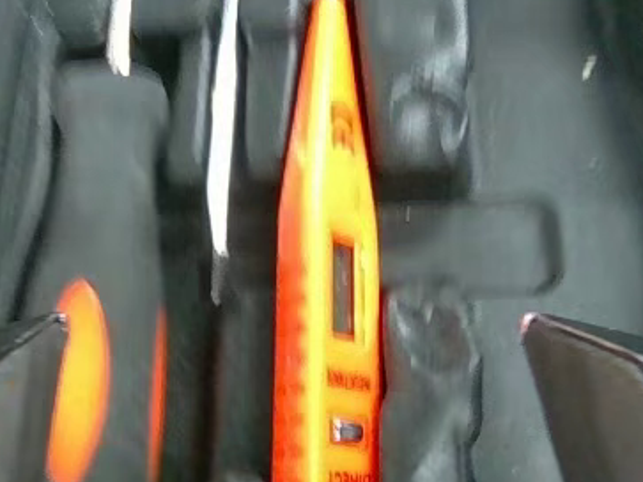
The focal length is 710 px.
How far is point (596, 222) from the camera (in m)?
0.14
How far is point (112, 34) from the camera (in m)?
0.16
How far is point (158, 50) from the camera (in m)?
0.16
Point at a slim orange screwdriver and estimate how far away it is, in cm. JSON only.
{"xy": [325, 291], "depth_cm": 12.5}
